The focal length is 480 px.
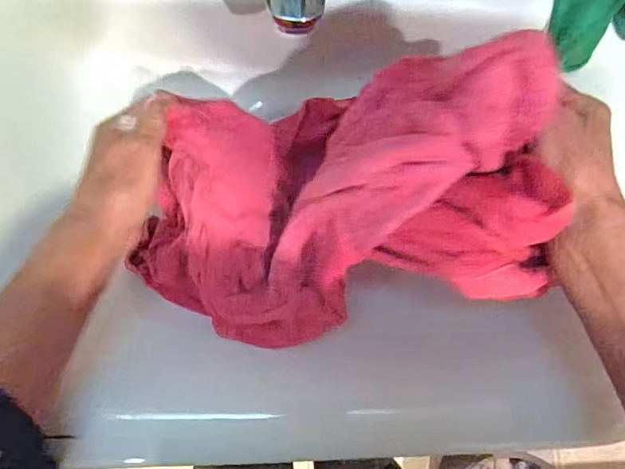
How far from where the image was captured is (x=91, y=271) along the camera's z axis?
0.919ft

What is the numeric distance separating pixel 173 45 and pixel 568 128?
0.31 meters

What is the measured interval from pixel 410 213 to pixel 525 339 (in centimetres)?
18.8

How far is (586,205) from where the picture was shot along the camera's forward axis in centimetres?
24.7

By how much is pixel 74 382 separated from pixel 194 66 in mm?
269

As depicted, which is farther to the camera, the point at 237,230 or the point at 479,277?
the point at 237,230

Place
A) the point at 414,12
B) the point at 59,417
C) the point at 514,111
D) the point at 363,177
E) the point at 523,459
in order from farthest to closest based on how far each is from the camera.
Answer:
the point at 523,459, the point at 414,12, the point at 59,417, the point at 363,177, the point at 514,111

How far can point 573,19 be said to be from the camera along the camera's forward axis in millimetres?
323

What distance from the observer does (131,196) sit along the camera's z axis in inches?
11.47

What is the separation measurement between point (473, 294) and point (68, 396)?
24.7 centimetres

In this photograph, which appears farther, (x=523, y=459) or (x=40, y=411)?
(x=523, y=459)

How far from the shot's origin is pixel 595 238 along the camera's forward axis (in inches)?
9.73

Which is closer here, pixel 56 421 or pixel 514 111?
pixel 514 111

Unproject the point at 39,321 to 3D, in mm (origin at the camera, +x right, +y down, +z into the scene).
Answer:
(-143, 45, 259)

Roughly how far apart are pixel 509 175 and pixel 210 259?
198mm

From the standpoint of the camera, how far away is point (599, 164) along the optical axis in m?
0.25

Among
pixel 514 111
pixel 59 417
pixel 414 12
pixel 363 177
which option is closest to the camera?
pixel 514 111

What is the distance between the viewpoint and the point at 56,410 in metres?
0.28

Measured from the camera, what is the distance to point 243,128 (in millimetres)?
326

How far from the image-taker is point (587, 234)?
249 mm

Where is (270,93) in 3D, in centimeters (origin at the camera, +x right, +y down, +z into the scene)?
(-3.9, -13.1, 44.7)

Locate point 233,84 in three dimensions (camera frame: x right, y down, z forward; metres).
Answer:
(-0.072, -0.137, 0.437)

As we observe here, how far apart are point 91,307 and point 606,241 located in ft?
0.96
